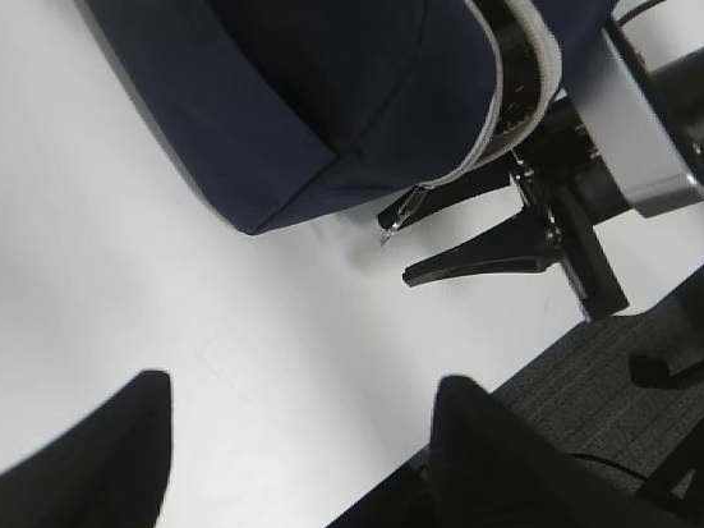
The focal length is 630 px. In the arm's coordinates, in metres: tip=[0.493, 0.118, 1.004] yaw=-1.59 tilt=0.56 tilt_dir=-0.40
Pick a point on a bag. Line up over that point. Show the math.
Bag: at (303, 109)
Going straight down, the gripper lands at: (208, 413)
Offset right in the picture ≈ 0.022 m
Offset up in the picture ≈ 0.121 m
Picture right, in the arm's axes = (cos(yaw), sin(yaw)) = (cos(-1.59), sin(-1.59)) = (-0.019, -1.000)
Picture up, in the arm's axes = (-sin(yaw), cos(yaw)) = (1.000, -0.019)
Move = offset right × picture right + offset up × picture up = 0.022 × (-0.019, -1.000) + 0.121 × (1.000, -0.019) = (0.121, -0.024) m
New position = tip + move = (0.493, 0.118) + (0.121, -0.024) = (0.614, 0.094) m
Length of the move = √(0.121² + (-0.024)²) = 0.123 m
Lined up before the move (within 0.02 m)? 0.123 ≥ 0.02, so no
